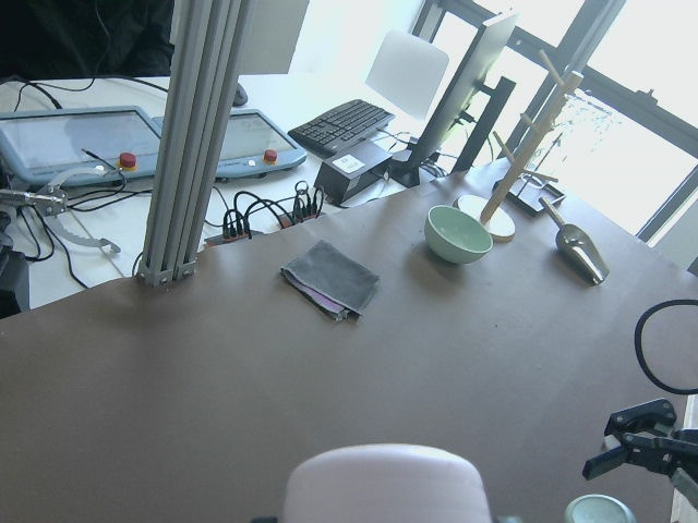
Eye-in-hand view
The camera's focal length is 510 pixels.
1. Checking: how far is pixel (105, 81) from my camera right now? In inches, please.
46.5
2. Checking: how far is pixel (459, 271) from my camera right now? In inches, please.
37.1
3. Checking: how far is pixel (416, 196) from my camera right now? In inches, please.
43.6
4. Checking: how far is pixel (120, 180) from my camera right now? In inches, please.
36.1
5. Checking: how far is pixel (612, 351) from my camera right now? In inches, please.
36.5
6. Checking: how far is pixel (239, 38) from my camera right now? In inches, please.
19.6
